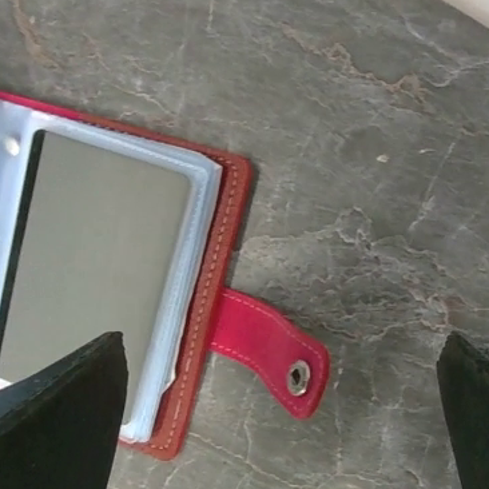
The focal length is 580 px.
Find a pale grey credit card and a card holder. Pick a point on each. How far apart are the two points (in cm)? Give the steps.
Pale grey credit card: at (104, 202), depth ≈ 19.0 cm
Card holder: at (230, 323), depth ≈ 18.6 cm
Offset across the image ≈ 5.8 cm
Depth offset = 19.0 − 18.6 = 0.4 cm
Straight-line distance = √(offset across the image² + depth offset²) = √(5.8² + 0.4²) = 5.8 cm
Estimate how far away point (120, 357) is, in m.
0.14
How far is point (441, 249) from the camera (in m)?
0.17
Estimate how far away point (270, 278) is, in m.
0.18
